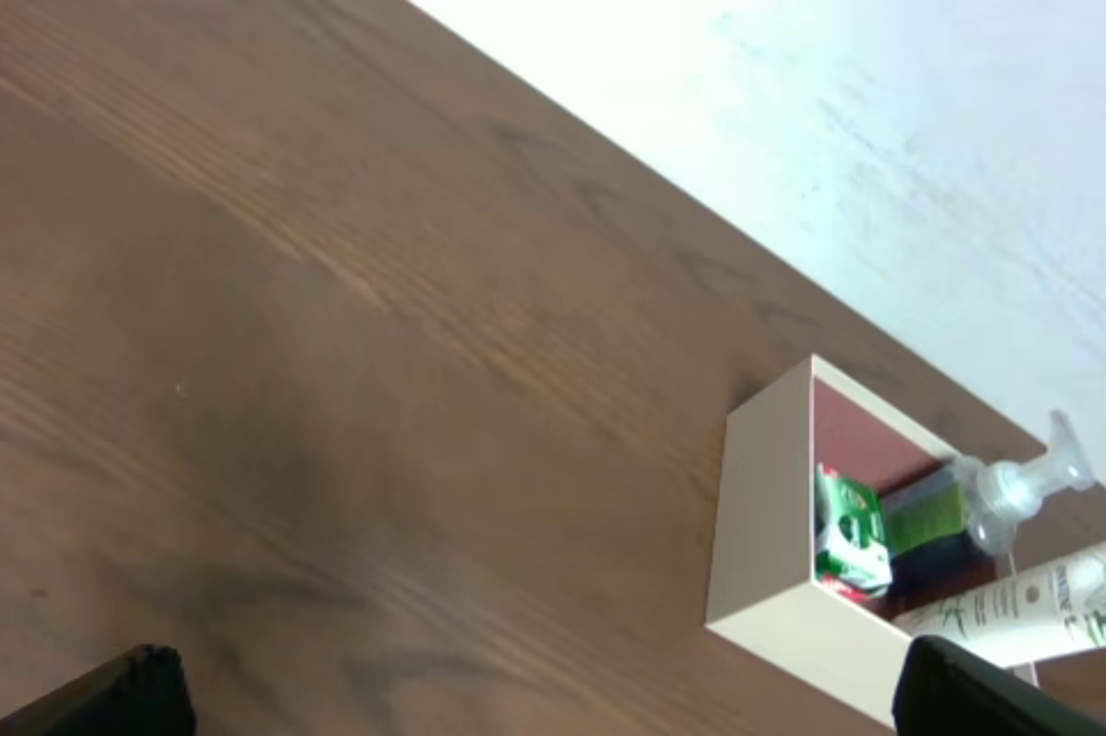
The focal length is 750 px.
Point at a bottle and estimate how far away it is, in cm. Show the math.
Position in the image: (957, 514)
Opposite edges: (956, 458), (1007, 553)
Size in the image = sqrt((1007 - 956)^2 + (553 - 458)^2) = 108 px
Physical size ≈ 7.3 cm
Distance from the camera = focal length * physical size / size in the image = 750 * 7.3 / 108 = 50.7 cm
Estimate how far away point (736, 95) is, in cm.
66.1
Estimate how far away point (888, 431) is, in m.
0.560
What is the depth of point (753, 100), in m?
0.661
